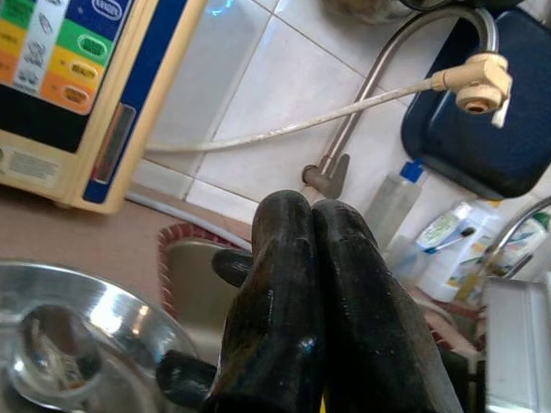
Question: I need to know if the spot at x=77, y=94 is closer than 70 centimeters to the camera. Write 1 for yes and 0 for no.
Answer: 1

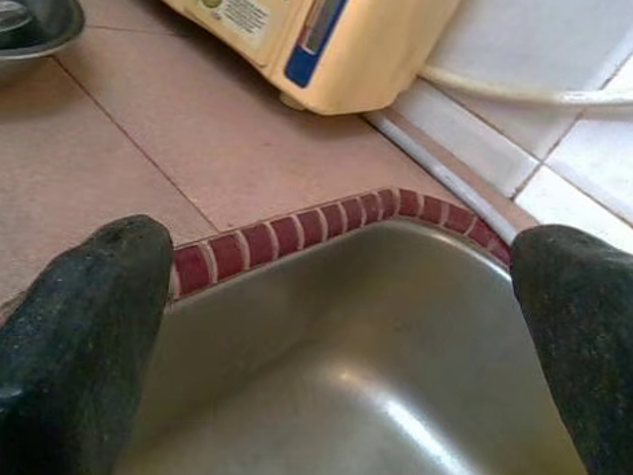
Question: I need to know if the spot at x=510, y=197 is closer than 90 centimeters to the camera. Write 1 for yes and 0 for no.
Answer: 1

